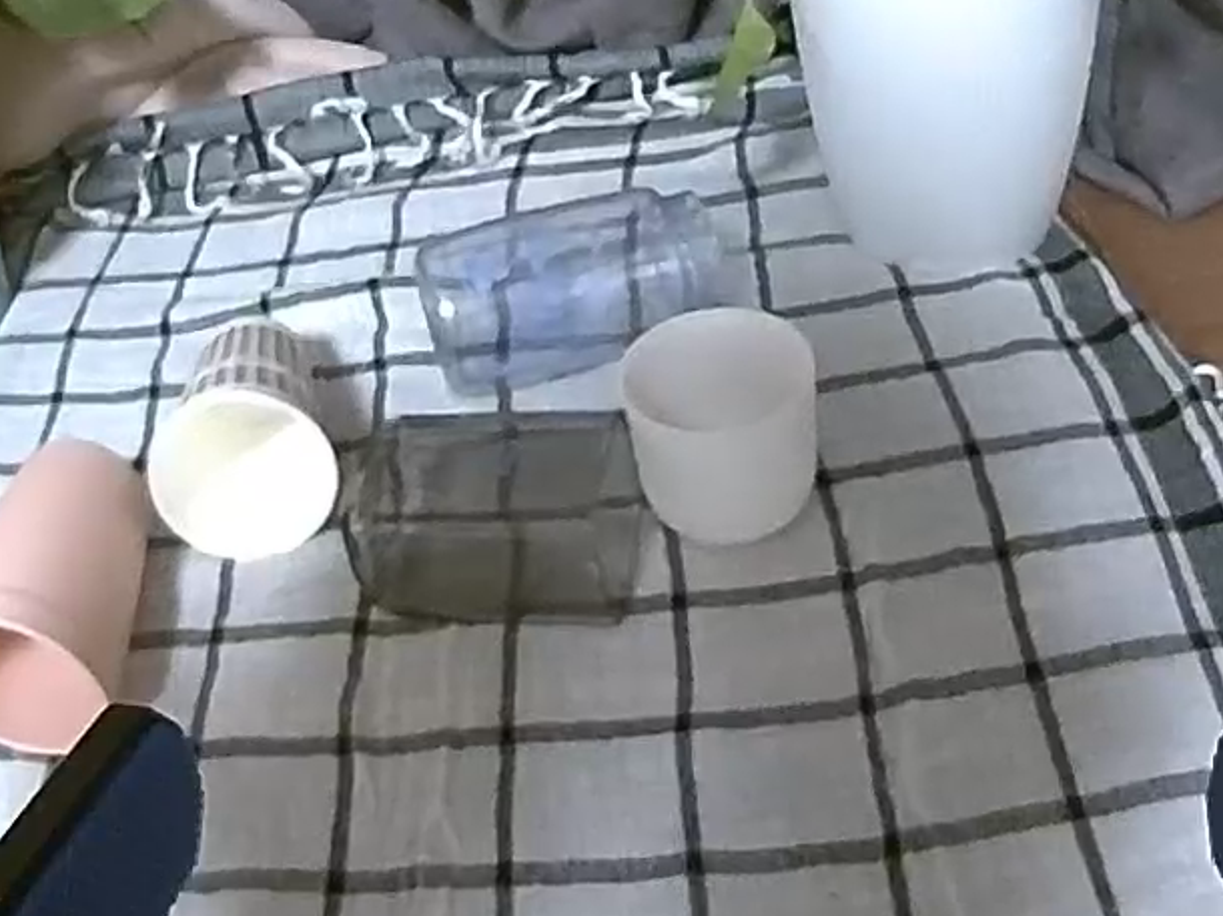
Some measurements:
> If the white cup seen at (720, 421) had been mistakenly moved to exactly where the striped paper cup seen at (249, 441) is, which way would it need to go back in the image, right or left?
right
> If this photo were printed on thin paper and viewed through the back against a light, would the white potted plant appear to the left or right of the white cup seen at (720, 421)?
left
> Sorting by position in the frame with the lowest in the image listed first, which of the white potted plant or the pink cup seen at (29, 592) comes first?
the pink cup
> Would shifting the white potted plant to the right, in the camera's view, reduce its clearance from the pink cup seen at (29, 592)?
no
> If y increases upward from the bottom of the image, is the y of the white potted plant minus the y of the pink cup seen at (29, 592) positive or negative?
positive
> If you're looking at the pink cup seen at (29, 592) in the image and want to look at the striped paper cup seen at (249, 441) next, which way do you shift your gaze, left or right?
right
